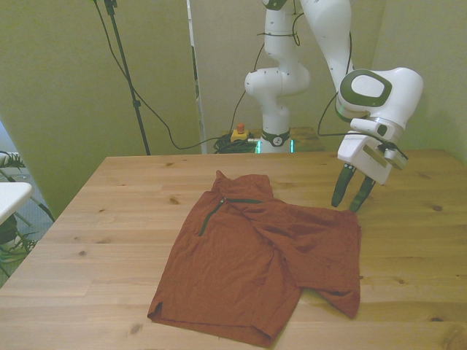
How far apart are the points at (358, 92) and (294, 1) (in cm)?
36.6
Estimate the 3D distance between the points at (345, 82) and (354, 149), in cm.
17.0
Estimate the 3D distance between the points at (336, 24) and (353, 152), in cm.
33.9
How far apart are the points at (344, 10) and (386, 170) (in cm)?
40.0
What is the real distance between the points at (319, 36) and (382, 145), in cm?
32.9
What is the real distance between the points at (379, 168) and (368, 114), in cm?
13.1
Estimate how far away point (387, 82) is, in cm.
62.8
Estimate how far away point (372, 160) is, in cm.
65.5
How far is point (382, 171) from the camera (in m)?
0.697
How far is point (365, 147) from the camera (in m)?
0.629
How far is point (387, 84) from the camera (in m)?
0.627
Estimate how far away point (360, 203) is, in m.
0.701
